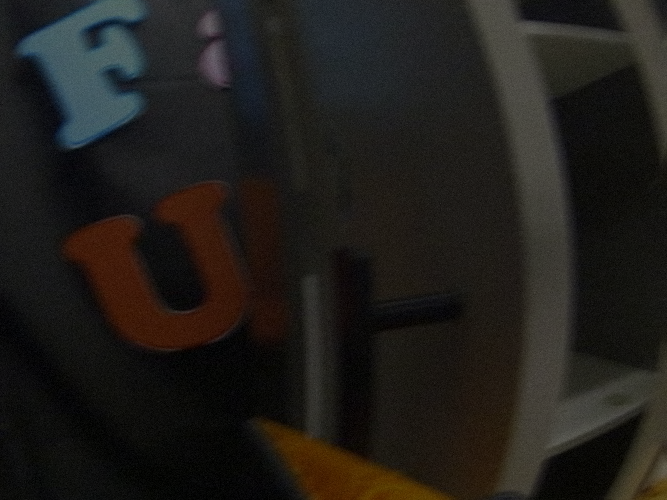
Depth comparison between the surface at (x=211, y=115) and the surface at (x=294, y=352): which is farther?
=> The surface at (x=211, y=115).
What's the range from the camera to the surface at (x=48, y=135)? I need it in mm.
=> Roughly 827 mm.
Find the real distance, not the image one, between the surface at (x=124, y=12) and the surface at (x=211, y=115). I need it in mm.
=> Roughly 316 mm.
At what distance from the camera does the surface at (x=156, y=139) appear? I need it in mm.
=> Roughly 887 mm.
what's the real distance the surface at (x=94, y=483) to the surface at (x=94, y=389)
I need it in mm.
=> Roughly 282 mm.
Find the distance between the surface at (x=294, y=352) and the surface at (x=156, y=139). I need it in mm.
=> Roughly 693 mm.
